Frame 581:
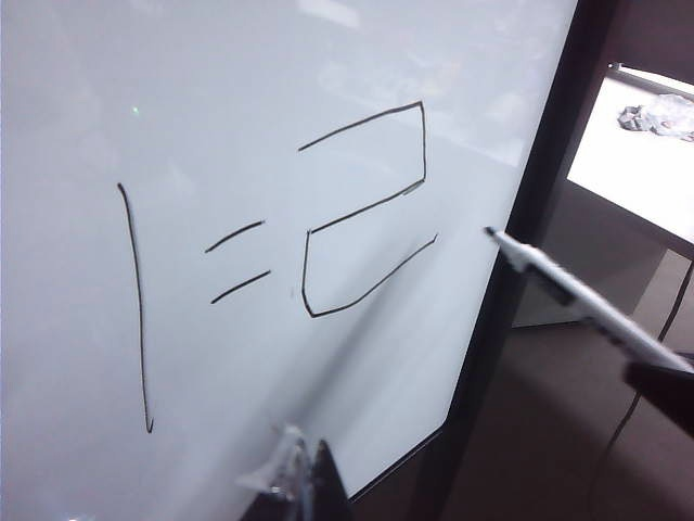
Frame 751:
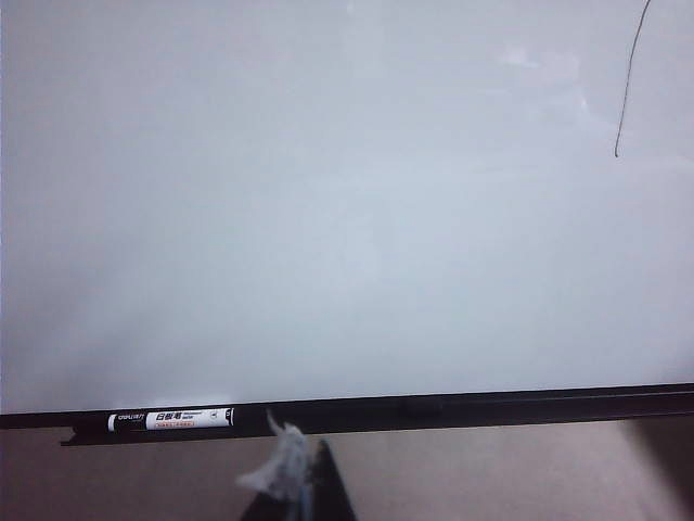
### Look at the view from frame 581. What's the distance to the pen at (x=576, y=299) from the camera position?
Roughly 250 mm.

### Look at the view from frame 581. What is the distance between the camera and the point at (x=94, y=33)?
139 mm from the camera.

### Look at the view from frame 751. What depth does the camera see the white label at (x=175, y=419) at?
444 mm.

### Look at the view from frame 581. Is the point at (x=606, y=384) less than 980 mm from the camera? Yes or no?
no

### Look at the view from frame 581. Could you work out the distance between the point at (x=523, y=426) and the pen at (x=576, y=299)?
Around 1210 mm, point to point.

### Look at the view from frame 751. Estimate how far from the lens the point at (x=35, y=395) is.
It's roughly 446 mm from the lens.

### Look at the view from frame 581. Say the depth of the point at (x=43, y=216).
It's 154 mm away.

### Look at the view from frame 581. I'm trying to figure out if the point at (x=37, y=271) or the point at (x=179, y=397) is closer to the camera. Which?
The point at (x=37, y=271) is nearer the lens.

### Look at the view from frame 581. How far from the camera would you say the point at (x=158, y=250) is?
Roughly 186 mm.

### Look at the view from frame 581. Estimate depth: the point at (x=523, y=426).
The camera is 1332 mm from the point at (x=523, y=426).

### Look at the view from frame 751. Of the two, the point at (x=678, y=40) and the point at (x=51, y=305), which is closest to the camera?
The point at (x=678, y=40) is the nearer one.

